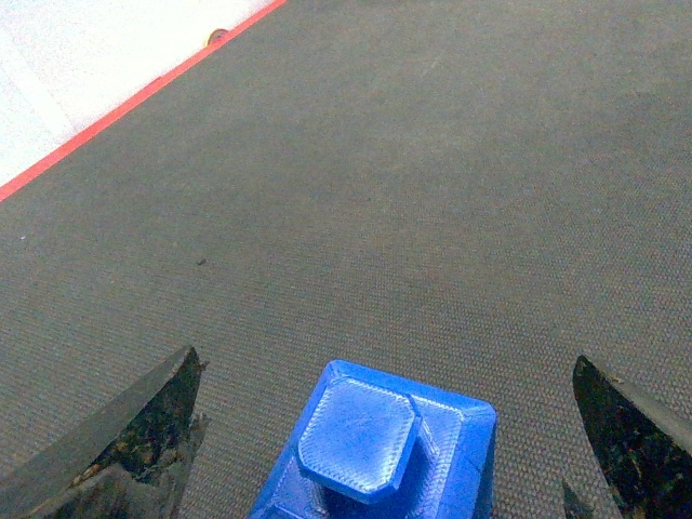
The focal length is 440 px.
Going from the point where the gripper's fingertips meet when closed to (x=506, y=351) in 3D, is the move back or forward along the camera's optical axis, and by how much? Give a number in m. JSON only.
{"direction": "forward", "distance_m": 0.092}

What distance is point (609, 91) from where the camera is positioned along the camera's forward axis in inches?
13.00

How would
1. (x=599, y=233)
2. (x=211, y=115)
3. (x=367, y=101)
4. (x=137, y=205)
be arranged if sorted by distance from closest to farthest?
(x=599, y=233) → (x=137, y=205) → (x=367, y=101) → (x=211, y=115)

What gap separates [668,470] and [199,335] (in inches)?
8.43

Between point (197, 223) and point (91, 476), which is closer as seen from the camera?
point (91, 476)

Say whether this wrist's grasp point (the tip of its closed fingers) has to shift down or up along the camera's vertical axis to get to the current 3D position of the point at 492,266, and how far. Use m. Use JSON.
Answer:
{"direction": "up", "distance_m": 0.025}

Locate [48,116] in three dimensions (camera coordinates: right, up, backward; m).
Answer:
(-0.343, 0.176, -0.497)

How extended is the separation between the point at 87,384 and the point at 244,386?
9.2cm

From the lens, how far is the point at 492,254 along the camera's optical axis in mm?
235

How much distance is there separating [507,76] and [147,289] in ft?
1.131

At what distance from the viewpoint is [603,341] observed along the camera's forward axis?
185 mm

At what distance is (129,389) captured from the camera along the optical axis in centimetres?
8.2

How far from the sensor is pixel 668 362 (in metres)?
0.173

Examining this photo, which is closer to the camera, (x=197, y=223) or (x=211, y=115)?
(x=197, y=223)

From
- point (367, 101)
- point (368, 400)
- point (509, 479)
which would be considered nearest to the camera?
point (368, 400)

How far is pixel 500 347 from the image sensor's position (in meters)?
0.194

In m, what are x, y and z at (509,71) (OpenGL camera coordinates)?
(0.145, 0.180, -0.390)

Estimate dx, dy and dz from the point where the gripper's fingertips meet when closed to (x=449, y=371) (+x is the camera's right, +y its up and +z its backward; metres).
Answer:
(0.035, -0.022, -0.091)

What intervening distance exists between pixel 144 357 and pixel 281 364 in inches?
3.20

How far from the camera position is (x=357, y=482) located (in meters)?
0.079

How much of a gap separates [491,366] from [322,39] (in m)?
0.531

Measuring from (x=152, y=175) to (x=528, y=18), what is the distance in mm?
430

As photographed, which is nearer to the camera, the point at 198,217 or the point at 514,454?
the point at 514,454

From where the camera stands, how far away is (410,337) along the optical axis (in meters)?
0.208

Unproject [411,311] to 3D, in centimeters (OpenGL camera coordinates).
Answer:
(3.1, -2.1, -21.9)

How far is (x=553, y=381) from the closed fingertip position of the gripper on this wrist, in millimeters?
110

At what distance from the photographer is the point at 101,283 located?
0.292 metres
